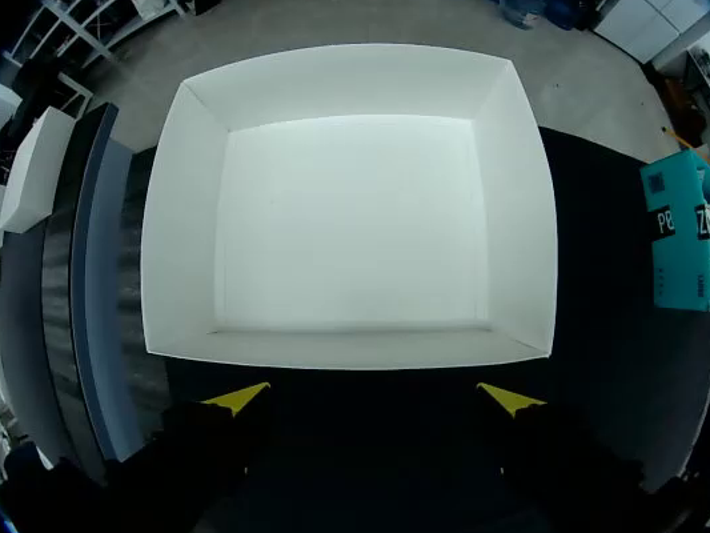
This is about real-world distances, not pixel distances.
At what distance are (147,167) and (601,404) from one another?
91.3cm

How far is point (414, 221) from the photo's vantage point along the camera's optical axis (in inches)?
13.64

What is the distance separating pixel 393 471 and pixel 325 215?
37.1 cm

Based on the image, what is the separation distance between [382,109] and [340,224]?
17.4 centimetres

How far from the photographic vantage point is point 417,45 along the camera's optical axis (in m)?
0.22

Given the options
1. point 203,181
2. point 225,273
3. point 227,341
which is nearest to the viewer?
point 227,341

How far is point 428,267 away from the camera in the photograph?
0.34 meters

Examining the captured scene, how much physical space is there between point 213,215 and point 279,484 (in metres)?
0.42

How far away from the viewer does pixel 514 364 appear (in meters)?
0.33

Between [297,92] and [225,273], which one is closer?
[297,92]

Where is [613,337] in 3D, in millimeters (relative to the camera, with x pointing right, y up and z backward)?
(435, -114, -314)

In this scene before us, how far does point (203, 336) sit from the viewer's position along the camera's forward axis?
0.31 meters

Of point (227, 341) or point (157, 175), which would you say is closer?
point (157, 175)

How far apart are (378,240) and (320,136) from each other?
169 millimetres

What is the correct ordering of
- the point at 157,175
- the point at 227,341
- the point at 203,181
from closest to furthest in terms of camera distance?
1. the point at 157,175
2. the point at 227,341
3. the point at 203,181

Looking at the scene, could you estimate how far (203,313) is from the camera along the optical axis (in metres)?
0.32

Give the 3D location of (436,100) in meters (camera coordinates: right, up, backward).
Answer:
(0.103, 0.223, -0.317)

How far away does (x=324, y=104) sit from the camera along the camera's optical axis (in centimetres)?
33.5

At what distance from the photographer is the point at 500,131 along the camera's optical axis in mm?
274

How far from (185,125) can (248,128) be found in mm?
121

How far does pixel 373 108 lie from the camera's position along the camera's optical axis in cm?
34.6

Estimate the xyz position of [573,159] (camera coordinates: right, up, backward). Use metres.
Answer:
(0.357, 0.187, -0.338)

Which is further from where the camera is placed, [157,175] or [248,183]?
[248,183]
